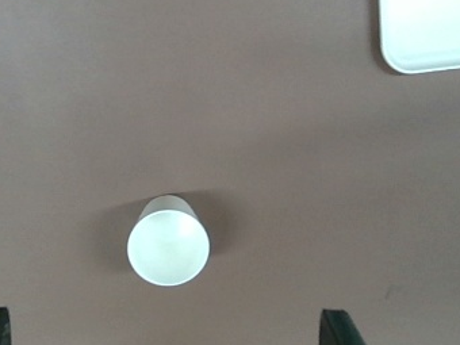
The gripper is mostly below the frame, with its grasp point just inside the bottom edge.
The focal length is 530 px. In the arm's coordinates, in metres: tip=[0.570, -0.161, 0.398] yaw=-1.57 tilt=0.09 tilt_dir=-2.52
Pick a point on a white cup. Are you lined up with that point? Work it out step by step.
White cup: at (168, 242)
Going straight down, the gripper lands at: (168, 138)
Offset right in the image ≈ -0.003 m
Offset up in the image ≈ -0.088 m
Image right, in the arm's axes = (cos(yaw), sin(yaw)) = (cos(-1.57), sin(-1.57)) = (0.001, -1.000)
Image up, in the arm's axes = (-sin(yaw), cos(yaw)) = (1.000, 0.001)
Move = offset right × image right + offset up × image up = -0.003 × (0.001, -1.000) + (-0.088) × (1.000, 0.001) = (-0.088, 0.003) m
Target = tip + move = (0.570, -0.161) + (-0.088, 0.003) = (0.482, -0.158) m
Distance to move = √((-0.088)² + 0.003²) = 0.088 m
Lined up (within 0.02 m)? 0.088 ≥ 0.02, so no
